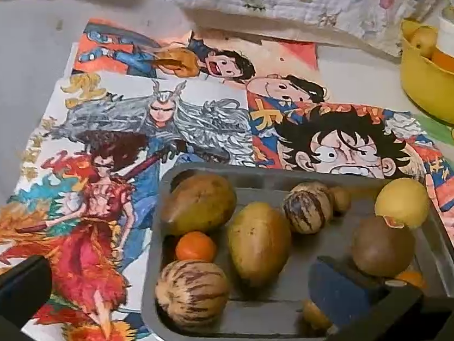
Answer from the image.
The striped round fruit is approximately 5.2 cm in width.
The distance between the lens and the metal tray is 33.5 cm.
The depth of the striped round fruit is 26.7 cm.
